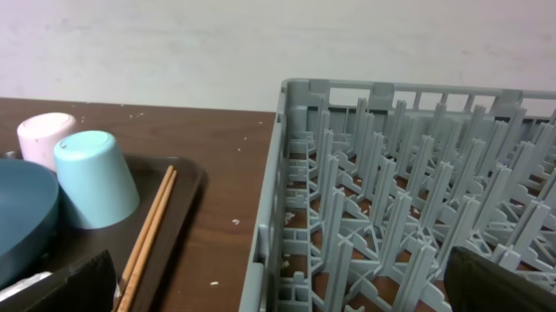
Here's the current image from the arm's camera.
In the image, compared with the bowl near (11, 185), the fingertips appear lower.
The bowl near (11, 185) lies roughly 381 mm from the fingertips.
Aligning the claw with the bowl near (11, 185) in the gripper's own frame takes 291 mm left and 97 mm down.
